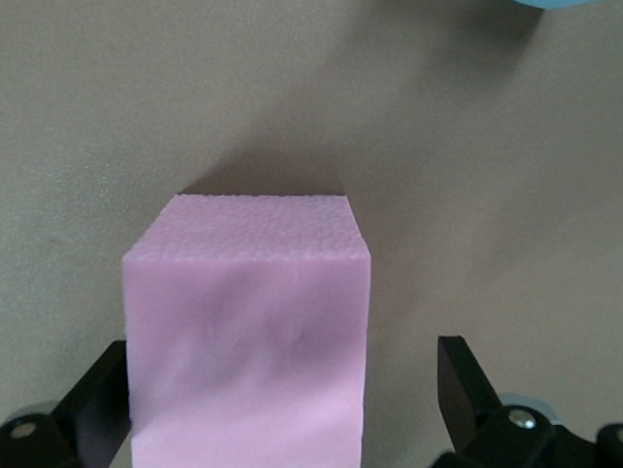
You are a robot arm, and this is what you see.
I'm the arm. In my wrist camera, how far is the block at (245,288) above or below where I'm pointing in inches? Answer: up 1.4
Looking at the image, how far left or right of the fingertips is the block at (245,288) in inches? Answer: left 0.3
